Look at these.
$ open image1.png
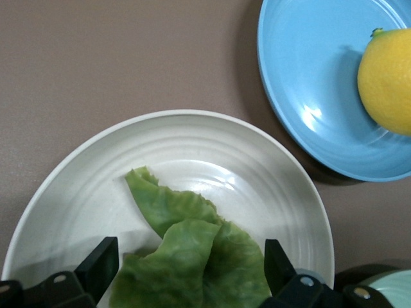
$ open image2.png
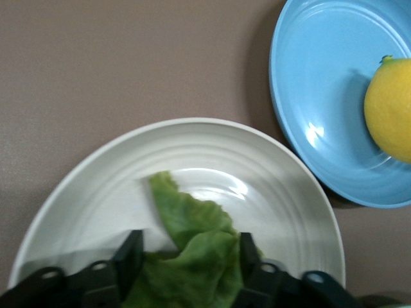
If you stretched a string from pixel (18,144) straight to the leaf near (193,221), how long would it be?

Roughly 4.4 in.

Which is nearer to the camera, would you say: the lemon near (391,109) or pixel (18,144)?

Pixel (18,144).

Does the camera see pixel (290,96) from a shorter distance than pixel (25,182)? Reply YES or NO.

NO.

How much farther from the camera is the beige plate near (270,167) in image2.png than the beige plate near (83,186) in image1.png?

1.0 in.

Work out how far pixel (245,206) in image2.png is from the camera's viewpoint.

Roughly 6.6 in.

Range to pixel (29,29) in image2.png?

Roughly 5.9 in.

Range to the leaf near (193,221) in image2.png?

Roughly 5.8 in.

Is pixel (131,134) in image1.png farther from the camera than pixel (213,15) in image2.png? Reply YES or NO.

NO.

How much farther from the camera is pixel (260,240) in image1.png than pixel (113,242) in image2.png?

1.1 in.

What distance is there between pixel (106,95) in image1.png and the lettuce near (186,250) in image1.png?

Roughly 4.5 in.

